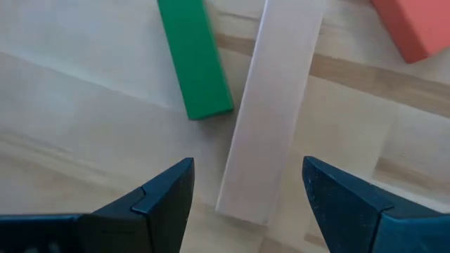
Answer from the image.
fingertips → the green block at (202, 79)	2.0 in.
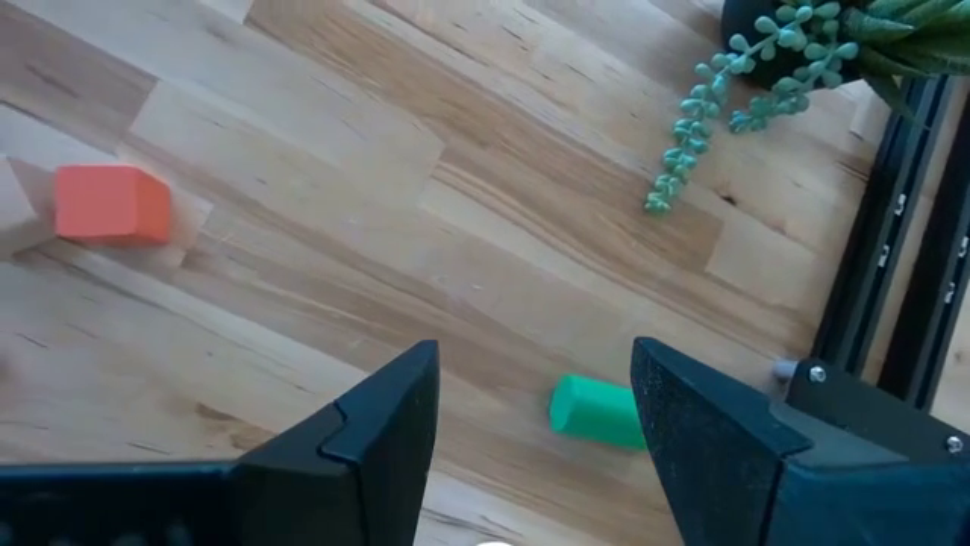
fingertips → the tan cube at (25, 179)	9.2 in.
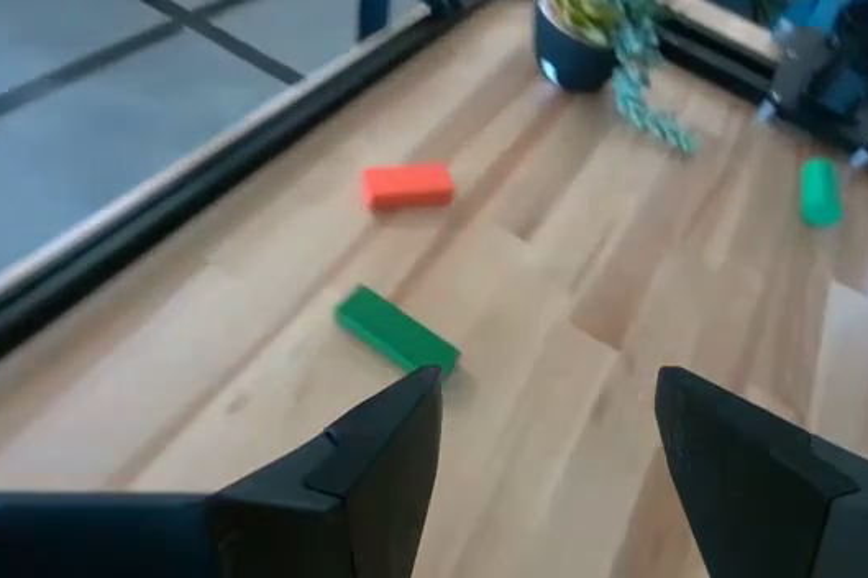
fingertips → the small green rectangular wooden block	8.7 in.
